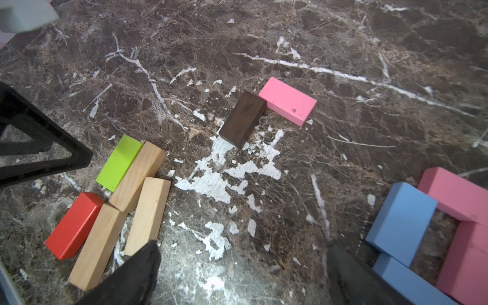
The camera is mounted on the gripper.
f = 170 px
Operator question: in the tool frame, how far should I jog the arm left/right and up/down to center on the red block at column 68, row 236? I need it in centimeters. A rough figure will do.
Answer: left 19 cm, then down 7 cm
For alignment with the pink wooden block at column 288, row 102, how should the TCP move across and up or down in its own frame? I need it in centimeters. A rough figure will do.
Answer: right 5 cm, then up 5 cm
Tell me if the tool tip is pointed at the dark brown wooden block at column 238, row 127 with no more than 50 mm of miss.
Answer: yes
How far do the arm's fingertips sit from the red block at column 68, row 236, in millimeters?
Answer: 213 mm
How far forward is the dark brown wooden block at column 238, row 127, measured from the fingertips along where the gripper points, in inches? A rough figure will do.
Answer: 5 in
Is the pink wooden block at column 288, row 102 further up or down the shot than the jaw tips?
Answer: up
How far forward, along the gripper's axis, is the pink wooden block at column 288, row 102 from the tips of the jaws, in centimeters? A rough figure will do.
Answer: 13 cm
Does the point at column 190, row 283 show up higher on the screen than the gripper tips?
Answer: no
